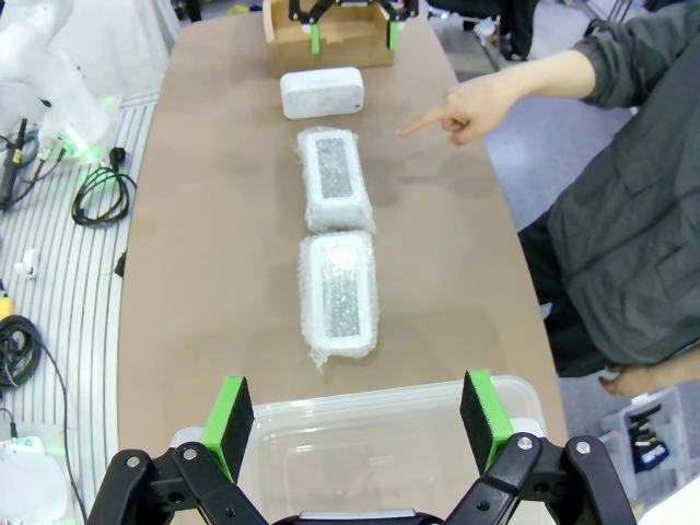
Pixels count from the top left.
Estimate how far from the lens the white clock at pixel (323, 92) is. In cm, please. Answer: 60.3 cm
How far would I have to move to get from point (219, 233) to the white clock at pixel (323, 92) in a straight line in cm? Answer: 28.0 cm
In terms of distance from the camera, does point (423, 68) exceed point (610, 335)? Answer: Yes
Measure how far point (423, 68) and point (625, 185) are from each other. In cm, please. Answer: 45.5 cm
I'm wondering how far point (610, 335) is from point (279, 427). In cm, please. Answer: 54.3 cm
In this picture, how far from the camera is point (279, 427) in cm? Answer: 42.7 cm
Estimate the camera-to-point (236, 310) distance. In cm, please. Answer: 51.5 cm
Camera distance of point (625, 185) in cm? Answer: 48.4 cm
